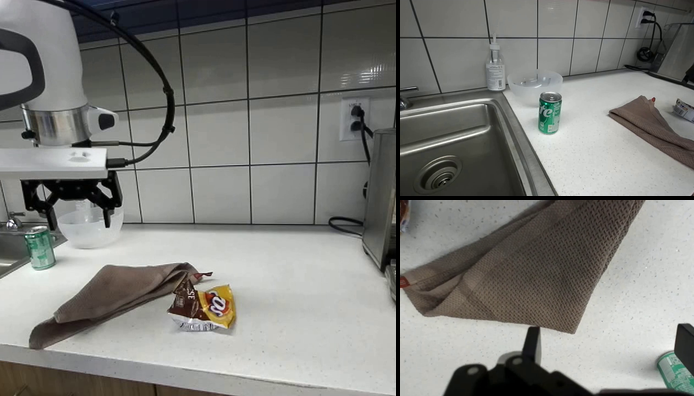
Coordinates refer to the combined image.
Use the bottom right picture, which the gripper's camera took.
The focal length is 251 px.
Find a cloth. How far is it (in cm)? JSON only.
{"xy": [545, 271], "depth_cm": 31.4}
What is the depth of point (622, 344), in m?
0.424
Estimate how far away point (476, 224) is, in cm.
27.8
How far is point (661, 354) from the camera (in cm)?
44.7
